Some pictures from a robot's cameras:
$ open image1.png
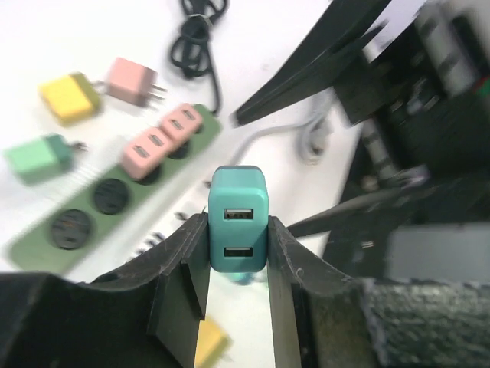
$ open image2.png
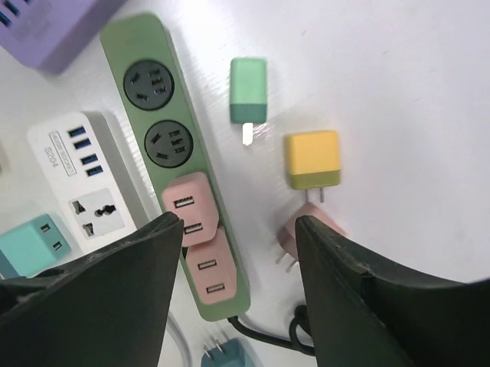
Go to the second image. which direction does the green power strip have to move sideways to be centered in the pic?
right
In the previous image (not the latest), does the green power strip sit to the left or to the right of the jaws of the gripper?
left
